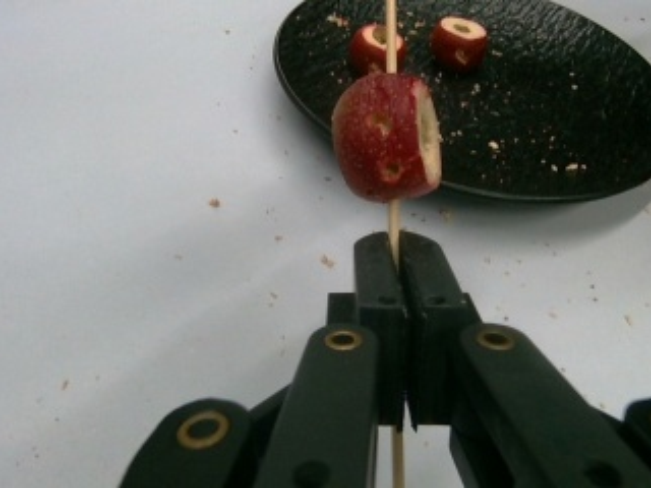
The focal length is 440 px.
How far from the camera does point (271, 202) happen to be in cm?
18.9

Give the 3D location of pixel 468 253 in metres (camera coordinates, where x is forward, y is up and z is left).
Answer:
(0.177, -0.004, -0.058)

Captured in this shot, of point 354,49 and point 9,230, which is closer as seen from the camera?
point 9,230

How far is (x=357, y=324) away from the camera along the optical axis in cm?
8.0

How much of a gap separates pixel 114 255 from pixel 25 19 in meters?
0.197

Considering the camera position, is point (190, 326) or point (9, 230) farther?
point (9, 230)

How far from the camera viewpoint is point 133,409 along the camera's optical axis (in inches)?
5.28

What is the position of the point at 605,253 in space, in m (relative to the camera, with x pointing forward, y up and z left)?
(0.180, -0.004, -0.119)

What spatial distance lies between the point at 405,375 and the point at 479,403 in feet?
0.069

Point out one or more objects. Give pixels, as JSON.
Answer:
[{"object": "skewer", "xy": [391, 218]}]

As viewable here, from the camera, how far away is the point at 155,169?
0.197 metres

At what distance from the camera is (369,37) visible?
0.223 meters

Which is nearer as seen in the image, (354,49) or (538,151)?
(538,151)

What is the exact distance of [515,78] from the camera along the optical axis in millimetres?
246

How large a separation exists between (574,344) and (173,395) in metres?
0.137

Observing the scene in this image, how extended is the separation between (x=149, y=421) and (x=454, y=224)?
0.439ft

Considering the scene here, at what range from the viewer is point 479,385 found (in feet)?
0.205

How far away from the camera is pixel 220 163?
20.2 centimetres
